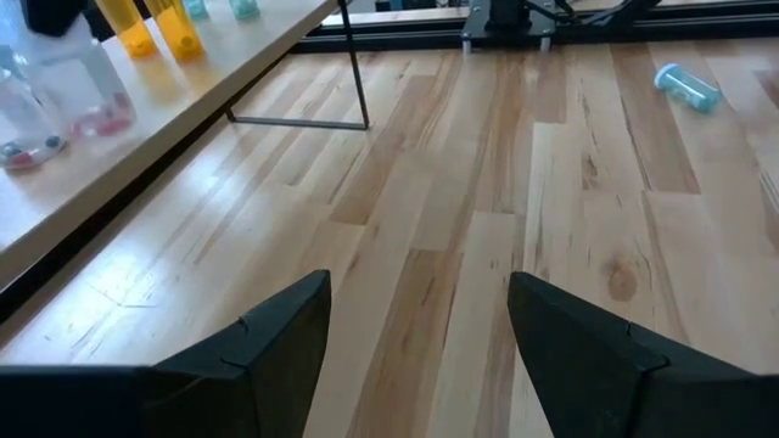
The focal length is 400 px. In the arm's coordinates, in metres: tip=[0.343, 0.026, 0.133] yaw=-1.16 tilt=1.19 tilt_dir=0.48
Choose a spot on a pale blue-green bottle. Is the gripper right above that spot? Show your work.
Pale blue-green bottle: at (677, 80)
Spot straight below the gripper: below the picture
Gap right in the picture ≈ 0.271 m
Gap up in the picture ≈ 0.334 m
Picture right, in the arm's axes = (cos(yaw), sin(yaw)) = (cos(-1.16), sin(-1.16)) = (0.399, -0.917)
Picture up, in the arm's axes = (-sin(yaw), cos(yaw)) = (0.917, 0.399)
Move = gap right * picture right + gap up * picture up = 0.271 * (0.399, -0.917) + 0.334 * (0.917, 0.399) = (0.414, -0.115) m
Goal = tip + move = (0.343, 0.026) + (0.414, -0.115) = (0.757, -0.089) m
Distance to move = sqrt(0.414^2 + (-0.115)^2) = 0.430 m
Lined up (within 0.02 m)? 0.430 >= 0.02, so no
